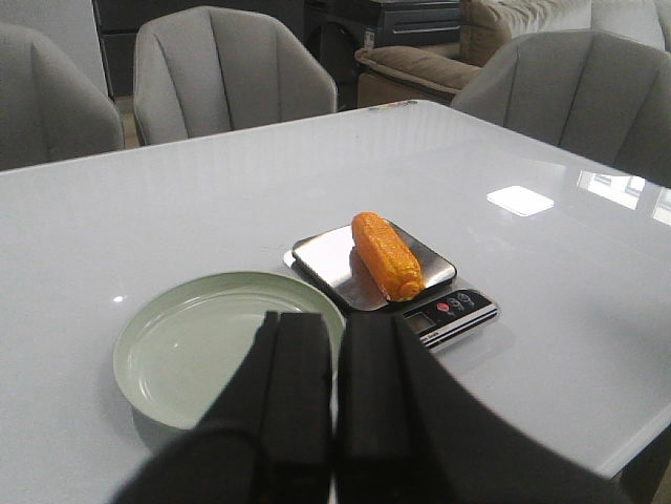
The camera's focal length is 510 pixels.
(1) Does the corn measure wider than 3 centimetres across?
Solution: yes
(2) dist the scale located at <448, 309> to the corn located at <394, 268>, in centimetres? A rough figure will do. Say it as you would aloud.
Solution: eight centimetres
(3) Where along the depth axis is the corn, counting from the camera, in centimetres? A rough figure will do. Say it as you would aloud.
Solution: forty-seven centimetres
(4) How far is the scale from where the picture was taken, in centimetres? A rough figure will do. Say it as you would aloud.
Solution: fifty-one centimetres
